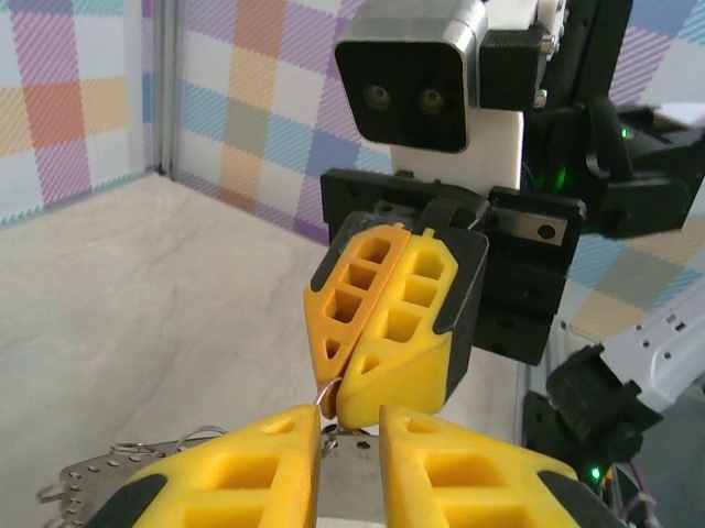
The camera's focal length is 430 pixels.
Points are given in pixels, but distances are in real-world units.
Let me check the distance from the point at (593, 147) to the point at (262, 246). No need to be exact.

55 centimetres

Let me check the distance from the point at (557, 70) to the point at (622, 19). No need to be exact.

4 centimetres

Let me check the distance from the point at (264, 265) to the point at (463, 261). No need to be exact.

54 centimetres

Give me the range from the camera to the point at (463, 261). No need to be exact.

14 centimetres

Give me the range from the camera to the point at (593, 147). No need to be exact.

21 centimetres

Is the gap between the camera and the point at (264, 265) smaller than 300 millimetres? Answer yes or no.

No

